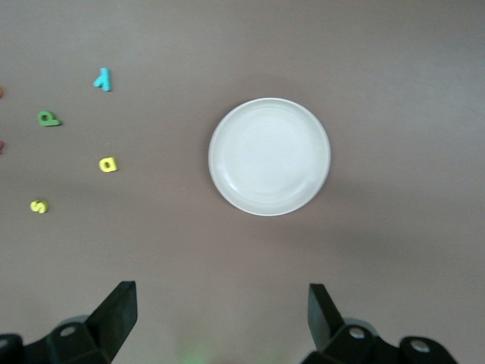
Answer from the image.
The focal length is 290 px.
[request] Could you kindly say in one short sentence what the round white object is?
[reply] It is a plain white plate.
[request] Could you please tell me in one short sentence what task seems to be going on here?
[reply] The robot seems to be about to pick up or arrange small colourful pieces on a table.
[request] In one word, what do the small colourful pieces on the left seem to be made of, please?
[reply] Plastic
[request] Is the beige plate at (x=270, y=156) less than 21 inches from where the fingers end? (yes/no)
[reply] Yes
